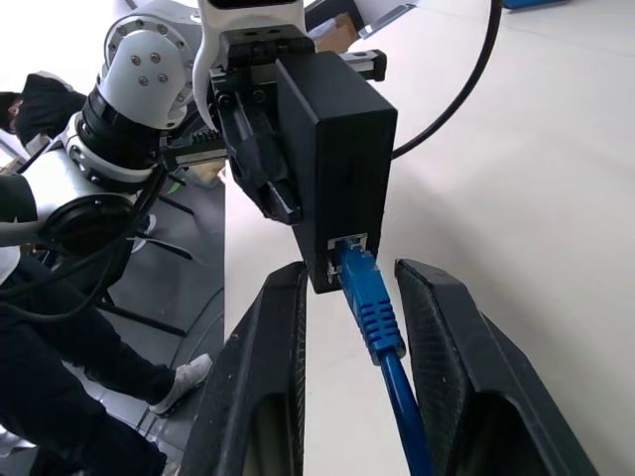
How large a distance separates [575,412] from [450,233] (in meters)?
0.131

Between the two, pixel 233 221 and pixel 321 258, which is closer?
pixel 321 258

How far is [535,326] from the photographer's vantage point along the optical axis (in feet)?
0.641

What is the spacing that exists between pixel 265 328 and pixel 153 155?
0.221 meters

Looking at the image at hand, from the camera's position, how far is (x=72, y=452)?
868mm

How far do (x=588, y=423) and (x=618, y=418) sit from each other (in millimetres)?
11

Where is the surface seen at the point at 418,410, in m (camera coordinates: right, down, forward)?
(0.021, 0.034, 0.076)

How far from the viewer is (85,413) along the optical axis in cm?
88.0

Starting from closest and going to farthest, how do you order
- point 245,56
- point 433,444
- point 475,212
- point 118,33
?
point 433,444
point 245,56
point 118,33
point 475,212

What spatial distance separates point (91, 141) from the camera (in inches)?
9.45

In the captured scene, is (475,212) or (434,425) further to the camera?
(475,212)

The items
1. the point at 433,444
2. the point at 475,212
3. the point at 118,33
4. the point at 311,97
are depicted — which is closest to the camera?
the point at 433,444

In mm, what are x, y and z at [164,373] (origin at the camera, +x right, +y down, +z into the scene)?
(-432, 397, 1137)

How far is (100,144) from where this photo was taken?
0.240m

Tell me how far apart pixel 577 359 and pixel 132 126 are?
0.878 ft

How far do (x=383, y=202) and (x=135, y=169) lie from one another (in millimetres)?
207

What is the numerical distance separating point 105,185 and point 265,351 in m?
0.235

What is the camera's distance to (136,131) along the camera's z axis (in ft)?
0.787

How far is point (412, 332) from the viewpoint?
0.089 m

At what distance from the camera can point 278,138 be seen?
123 millimetres

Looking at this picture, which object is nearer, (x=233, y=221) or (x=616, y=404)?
(x=616, y=404)

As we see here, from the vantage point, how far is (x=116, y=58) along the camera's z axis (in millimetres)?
209

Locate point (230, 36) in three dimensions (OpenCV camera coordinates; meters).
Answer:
(-0.032, -0.078, 0.151)
